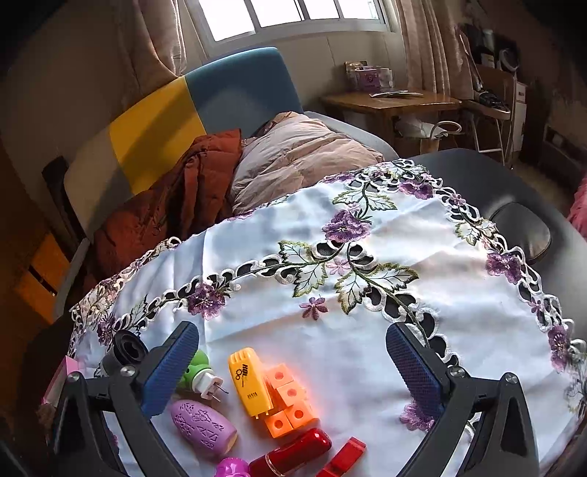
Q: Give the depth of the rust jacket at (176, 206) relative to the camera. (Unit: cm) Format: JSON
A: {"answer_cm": 55.2}
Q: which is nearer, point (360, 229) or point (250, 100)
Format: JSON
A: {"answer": "point (360, 229)"}
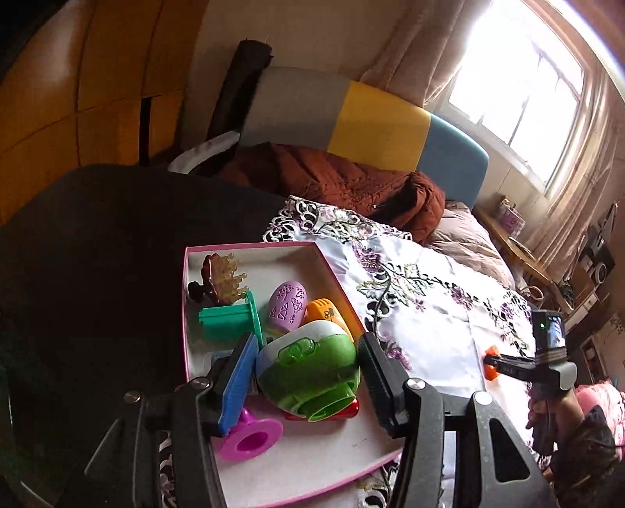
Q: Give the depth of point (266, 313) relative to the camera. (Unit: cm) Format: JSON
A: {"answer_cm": 26.0}
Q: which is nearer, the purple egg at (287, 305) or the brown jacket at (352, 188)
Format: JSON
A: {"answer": "purple egg"}
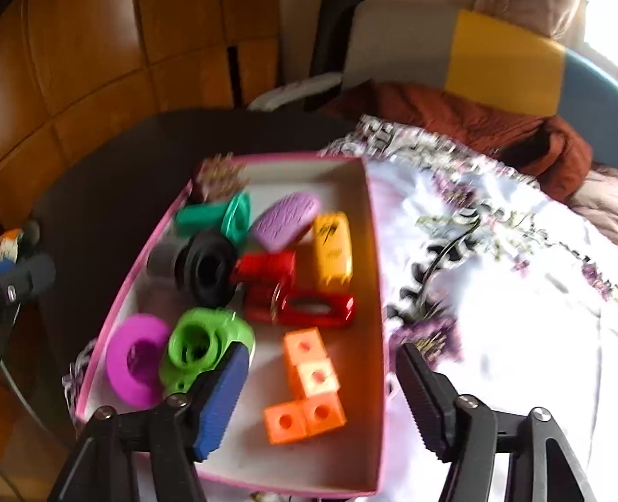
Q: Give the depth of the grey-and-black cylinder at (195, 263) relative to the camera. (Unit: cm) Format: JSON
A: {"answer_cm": 16.1}
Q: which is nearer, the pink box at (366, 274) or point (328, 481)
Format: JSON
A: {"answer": "point (328, 481)"}
